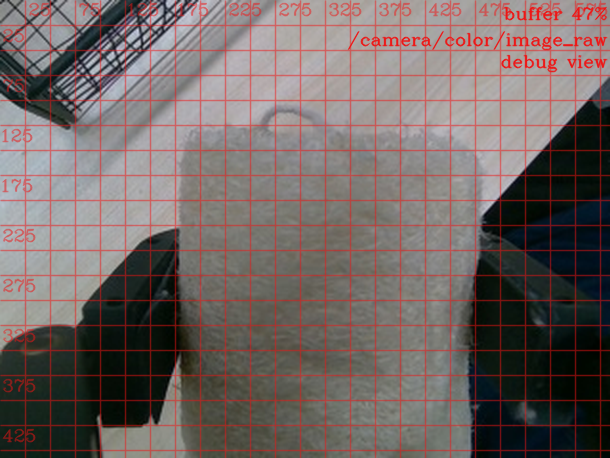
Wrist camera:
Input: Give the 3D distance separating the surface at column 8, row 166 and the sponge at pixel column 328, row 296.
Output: ~7.4 inches
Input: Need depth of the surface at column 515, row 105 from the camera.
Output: ~11.1 inches
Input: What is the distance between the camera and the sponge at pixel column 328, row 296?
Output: ~2.7 inches
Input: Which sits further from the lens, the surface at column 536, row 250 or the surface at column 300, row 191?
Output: the surface at column 536, row 250
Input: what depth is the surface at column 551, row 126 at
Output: ~11.5 inches
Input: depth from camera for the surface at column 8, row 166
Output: ~7.3 inches
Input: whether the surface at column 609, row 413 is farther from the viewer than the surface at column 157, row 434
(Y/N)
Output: N
